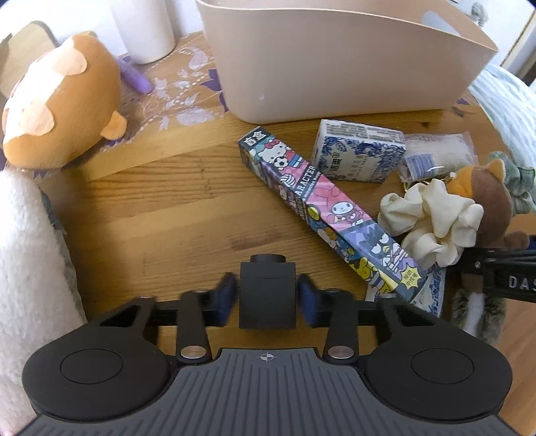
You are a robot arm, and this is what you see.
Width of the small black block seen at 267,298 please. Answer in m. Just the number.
0.030

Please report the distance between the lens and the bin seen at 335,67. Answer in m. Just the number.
0.143

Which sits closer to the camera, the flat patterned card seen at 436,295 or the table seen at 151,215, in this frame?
flat patterned card

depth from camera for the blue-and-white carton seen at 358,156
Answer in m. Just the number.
0.163

